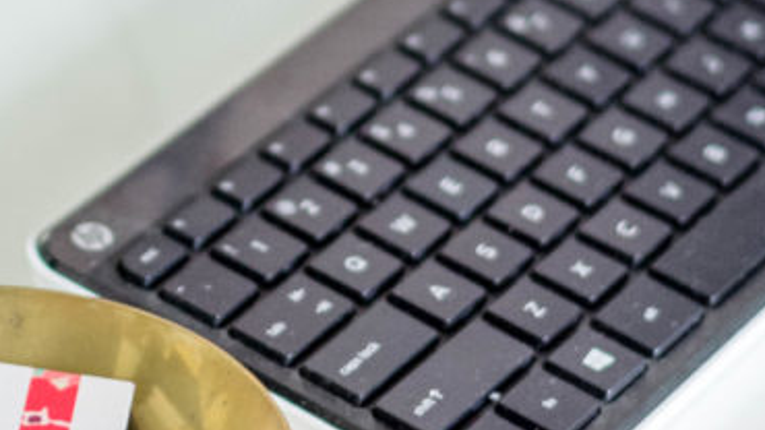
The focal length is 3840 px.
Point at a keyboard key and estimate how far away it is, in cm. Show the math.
Position in the image: (453, 383)
Opposite edges: (389, 422), (511, 338)
Span in the image = sqrt((511 - 389)**2 + (422 - 338)**2) = 148 px
True span ~ 3.7 cm
Distance = focal length * true span / span in the image = 3840 * 3.7 / 148 = 96.0 cm
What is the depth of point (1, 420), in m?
0.917
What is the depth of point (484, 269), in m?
0.980
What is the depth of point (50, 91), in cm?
108.5
